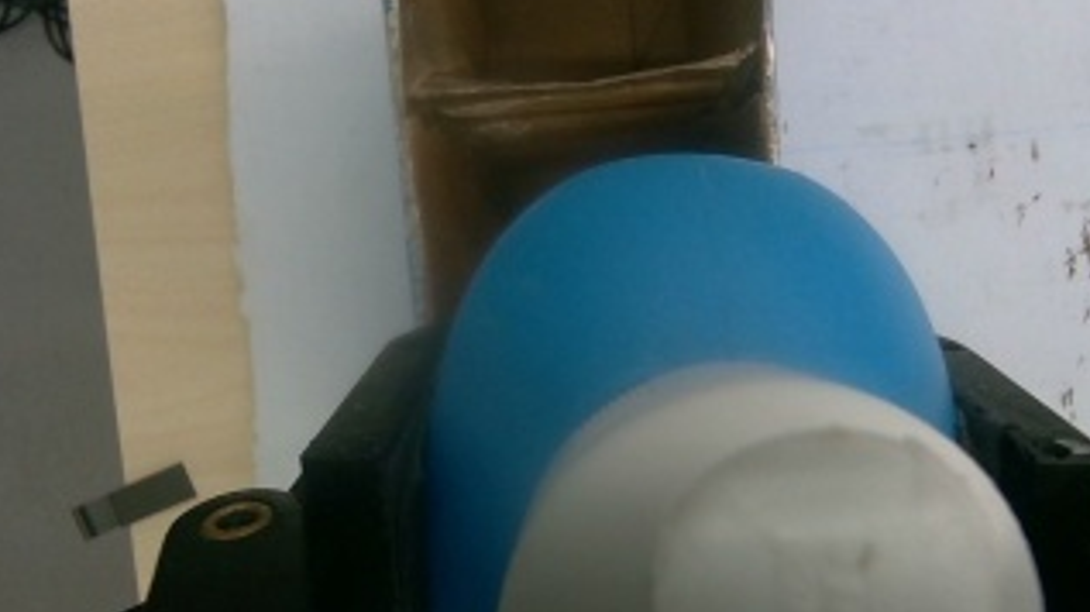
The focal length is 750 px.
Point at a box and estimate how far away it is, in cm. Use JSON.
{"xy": [582, 22], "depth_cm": 36.7}
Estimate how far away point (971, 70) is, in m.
0.370
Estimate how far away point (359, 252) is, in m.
0.381
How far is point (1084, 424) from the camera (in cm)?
38.0
